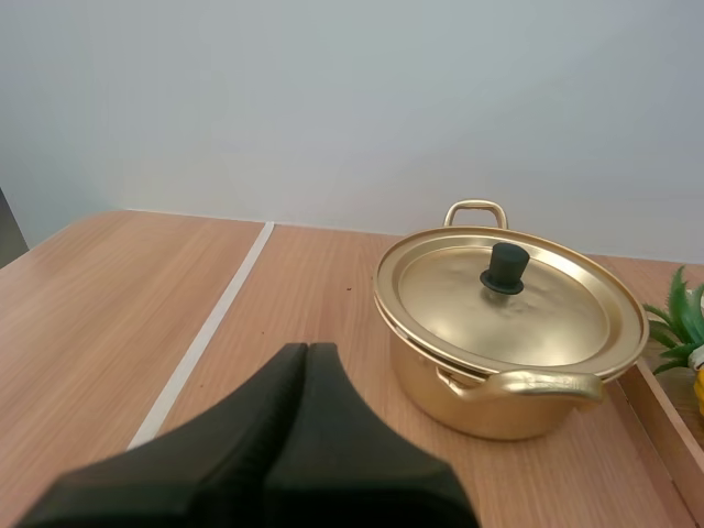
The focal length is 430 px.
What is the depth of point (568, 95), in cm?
40.0
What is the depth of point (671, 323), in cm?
30.2
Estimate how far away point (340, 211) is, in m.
0.489
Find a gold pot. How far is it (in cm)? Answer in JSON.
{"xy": [507, 352], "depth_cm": 23.3}
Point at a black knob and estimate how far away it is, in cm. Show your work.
Location: (506, 266)
Endpoints: (498, 293), (512, 244)
Size in pixels = sqrt((512 - 498)^2 + (293 - 244)^2) = 51 px
Actual size ≈ 3.3 cm
Distance = focal length * actual size / size in pixels = 430 * 3.3 / 51 = 27.8 cm
